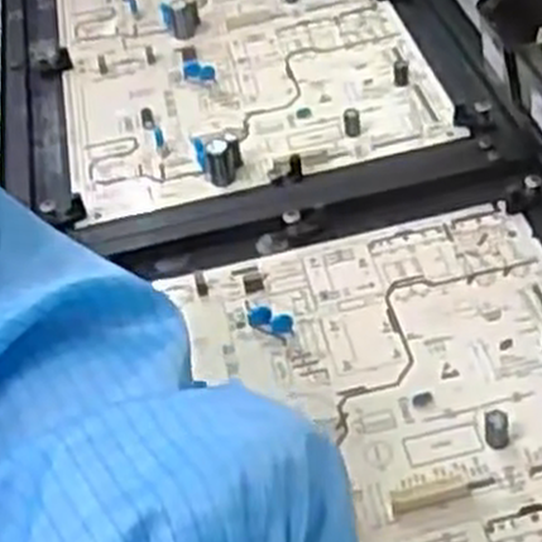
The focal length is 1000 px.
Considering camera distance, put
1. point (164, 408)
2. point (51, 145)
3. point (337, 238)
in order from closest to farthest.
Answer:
point (164, 408) → point (337, 238) → point (51, 145)

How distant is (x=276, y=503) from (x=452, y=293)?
0.689ft

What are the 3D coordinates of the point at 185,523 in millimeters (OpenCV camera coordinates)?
(-18, 53, 217)

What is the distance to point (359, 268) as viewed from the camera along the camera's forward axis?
1.448 feet

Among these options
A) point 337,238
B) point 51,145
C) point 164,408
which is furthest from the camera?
point 51,145

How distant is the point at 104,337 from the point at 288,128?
26.5 cm

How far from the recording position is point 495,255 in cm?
43.5

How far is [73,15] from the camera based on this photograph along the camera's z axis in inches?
25.14

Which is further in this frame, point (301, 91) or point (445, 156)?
point (301, 91)

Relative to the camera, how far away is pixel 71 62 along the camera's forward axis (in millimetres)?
587

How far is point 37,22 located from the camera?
0.648 meters

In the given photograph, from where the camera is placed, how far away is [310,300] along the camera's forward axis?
43.1 cm

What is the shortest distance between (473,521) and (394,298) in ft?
0.350

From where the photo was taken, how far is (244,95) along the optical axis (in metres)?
0.553

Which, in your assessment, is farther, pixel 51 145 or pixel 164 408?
pixel 51 145

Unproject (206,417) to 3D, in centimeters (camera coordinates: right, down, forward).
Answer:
(-1.5, 3.5, 24.6)

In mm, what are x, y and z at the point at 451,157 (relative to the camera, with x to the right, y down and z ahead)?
(87, -55, 477)

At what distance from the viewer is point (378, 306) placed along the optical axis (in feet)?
1.390

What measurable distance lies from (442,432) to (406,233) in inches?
4.26

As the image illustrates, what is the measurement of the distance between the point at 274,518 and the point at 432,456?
0.149 metres

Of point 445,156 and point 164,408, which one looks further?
point 445,156

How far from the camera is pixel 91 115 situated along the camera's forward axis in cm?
55.4

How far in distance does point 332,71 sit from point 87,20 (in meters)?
0.179
